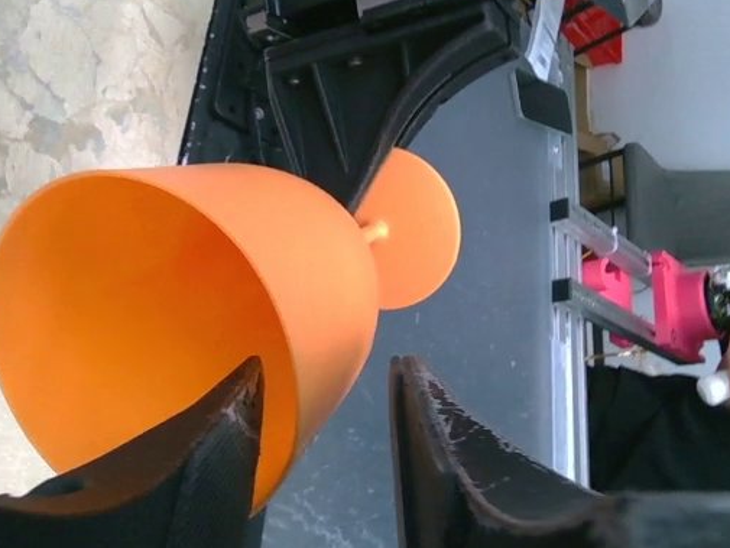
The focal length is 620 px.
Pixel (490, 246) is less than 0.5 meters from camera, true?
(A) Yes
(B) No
(B) No
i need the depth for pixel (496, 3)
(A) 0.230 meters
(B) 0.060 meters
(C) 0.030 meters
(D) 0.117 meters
(A) 0.230 meters
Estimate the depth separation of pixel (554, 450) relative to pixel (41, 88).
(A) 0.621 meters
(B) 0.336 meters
(B) 0.336 meters
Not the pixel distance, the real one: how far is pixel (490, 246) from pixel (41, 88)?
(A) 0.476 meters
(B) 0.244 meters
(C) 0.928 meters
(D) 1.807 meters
(A) 0.476 meters
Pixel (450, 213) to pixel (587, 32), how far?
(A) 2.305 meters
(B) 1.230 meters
(A) 2.305 meters
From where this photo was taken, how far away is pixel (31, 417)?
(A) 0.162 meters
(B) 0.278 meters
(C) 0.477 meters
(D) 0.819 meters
(A) 0.162 meters
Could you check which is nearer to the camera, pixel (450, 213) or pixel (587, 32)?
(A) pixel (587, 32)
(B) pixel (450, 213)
(B) pixel (450, 213)
